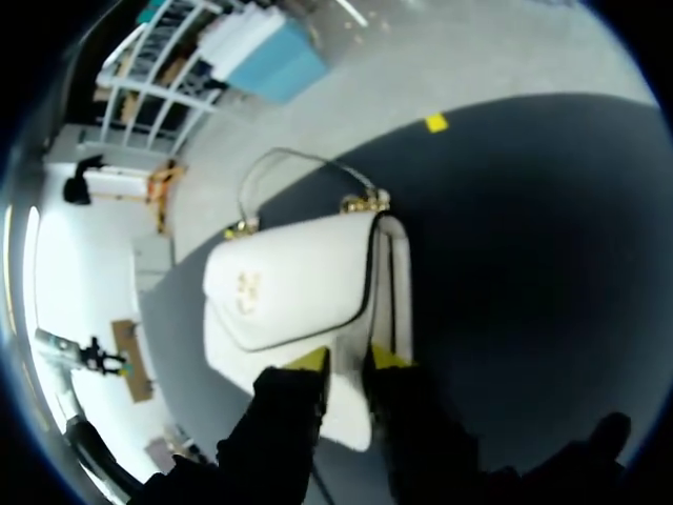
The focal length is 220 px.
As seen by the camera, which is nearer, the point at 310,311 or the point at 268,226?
the point at 310,311

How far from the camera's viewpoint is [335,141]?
109.9 centimetres

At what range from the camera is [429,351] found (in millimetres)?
150

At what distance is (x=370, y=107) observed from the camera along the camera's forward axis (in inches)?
39.28

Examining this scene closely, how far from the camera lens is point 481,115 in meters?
0.125

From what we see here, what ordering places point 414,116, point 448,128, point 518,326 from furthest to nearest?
point 414,116 > point 448,128 > point 518,326

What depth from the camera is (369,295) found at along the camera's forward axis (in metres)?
0.117

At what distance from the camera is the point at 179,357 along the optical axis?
16.82 inches

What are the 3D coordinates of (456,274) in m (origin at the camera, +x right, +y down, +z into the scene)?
(0.076, 0.008, 0.142)

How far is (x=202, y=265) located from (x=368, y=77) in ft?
4.450

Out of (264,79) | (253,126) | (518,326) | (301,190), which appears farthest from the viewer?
(253,126)

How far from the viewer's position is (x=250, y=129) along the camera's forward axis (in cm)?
150.2

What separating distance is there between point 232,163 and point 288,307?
1.935 meters

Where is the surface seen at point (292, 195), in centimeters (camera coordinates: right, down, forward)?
(-5.5, -6.8, 21.4)

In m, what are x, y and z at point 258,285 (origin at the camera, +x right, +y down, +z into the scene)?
(-0.069, 0.018, 0.163)

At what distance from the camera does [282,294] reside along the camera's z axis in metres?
0.147

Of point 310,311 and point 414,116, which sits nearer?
point 310,311

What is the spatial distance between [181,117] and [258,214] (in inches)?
157.46

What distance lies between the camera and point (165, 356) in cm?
52.6

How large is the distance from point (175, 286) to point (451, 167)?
0.554 meters

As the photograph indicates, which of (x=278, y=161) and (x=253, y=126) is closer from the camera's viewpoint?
(x=278, y=161)

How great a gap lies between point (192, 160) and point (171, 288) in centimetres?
267.3

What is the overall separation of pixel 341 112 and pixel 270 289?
4.215ft
